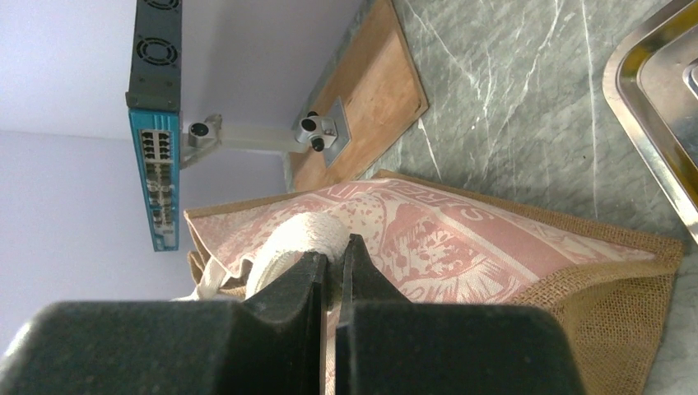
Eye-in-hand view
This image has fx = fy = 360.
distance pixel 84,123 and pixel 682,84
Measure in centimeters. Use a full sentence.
A string stretched from pixel 84,123 to pixel 682,84 would measure 95.0 cm.

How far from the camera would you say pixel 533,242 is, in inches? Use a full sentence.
Looking through the camera, pixel 533,242 is about 8.5 in away.

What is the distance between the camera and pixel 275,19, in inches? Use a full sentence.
From the viewpoint of this photo, pixel 275,19 is 24.5 in away.

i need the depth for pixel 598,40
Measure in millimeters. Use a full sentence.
The distance between the lens and pixel 598,40 is 287 mm.

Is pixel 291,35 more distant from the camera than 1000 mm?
No.

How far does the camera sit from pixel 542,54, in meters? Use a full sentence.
Pixel 542,54 has a depth from the camera of 0.330 m.

